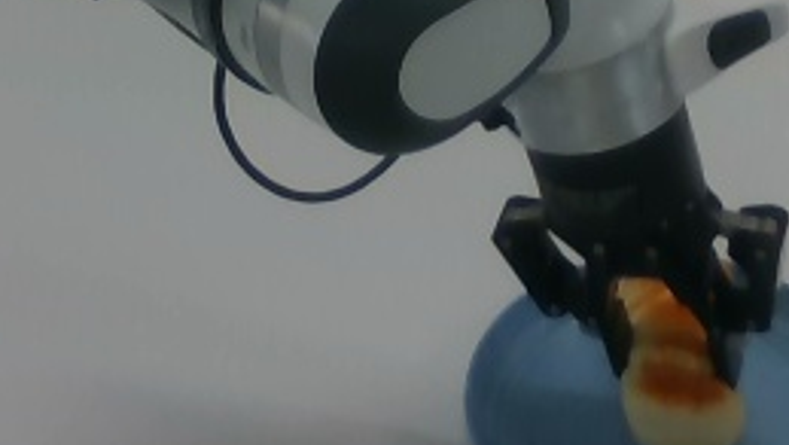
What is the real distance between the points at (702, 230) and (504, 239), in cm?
9.9
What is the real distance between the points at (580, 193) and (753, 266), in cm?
9.1
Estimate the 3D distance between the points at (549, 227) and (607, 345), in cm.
8.0
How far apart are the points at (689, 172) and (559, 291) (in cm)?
11.4
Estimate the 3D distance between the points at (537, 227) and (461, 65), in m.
0.209
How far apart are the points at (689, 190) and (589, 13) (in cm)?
12.1
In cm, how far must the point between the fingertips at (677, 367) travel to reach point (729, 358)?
3.6
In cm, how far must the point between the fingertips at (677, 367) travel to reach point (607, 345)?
3.8
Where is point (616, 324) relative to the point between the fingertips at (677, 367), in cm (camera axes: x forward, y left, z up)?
-0.6, 3.1, 2.2
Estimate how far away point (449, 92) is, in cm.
70.6
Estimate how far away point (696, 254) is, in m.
0.846
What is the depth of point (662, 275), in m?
0.854
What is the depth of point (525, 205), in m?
0.899
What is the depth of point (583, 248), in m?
0.872
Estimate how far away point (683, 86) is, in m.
0.788
